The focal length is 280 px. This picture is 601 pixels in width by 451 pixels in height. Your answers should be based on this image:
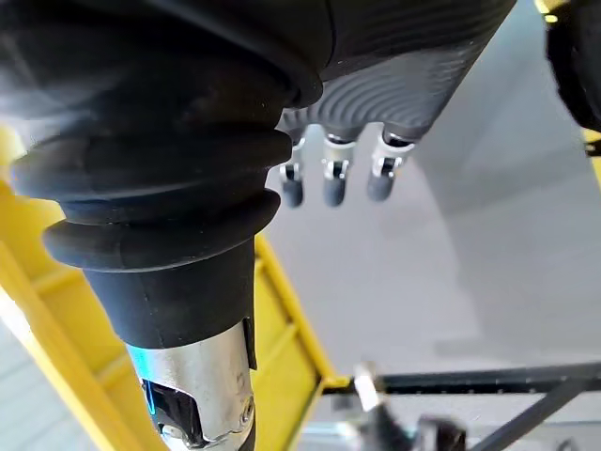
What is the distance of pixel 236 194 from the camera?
6.9 centimetres

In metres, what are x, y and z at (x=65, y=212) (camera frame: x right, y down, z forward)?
(-0.049, -0.005, 0.061)

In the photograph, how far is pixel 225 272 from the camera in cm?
8.0

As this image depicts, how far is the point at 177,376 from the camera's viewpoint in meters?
0.081

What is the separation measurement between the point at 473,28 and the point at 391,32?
0.077 ft

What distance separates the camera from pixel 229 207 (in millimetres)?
70

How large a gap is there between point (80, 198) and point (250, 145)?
3.5cm

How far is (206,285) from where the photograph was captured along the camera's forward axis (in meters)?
0.079

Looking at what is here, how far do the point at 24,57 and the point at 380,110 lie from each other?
0.330 ft

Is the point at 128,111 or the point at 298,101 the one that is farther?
the point at 298,101

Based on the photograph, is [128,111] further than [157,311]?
No

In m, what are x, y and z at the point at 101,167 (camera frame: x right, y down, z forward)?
(-0.033, -0.012, 0.049)

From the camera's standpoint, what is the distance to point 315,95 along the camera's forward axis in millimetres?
75

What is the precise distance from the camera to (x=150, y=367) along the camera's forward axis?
0.083 metres

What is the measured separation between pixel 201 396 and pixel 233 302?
0.028 meters

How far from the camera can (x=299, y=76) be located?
0.066 metres

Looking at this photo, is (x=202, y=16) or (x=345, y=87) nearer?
(x=202, y=16)

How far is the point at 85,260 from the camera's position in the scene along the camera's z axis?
0.205 feet

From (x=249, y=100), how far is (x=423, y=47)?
5.2cm

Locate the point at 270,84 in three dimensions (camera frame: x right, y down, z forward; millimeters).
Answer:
(-5, -34, 65)
